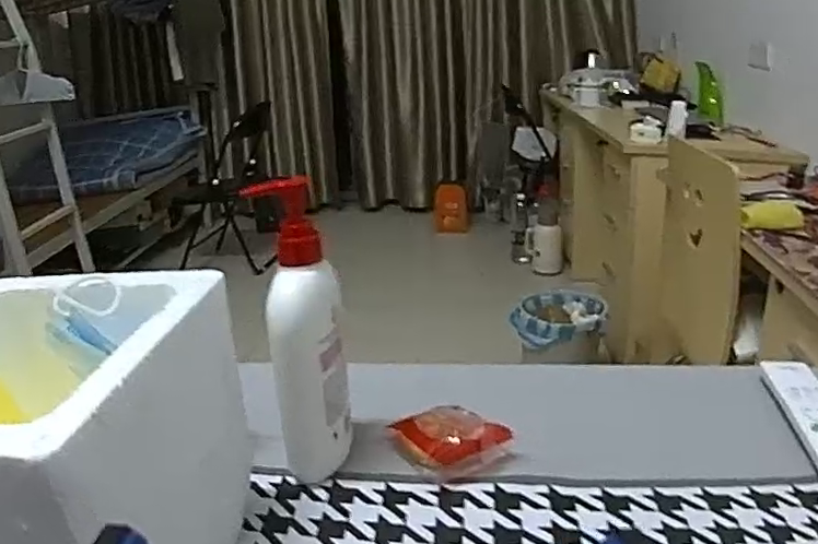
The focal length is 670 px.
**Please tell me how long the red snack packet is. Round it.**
about 8 centimeters

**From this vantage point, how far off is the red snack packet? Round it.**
about 45 centimeters

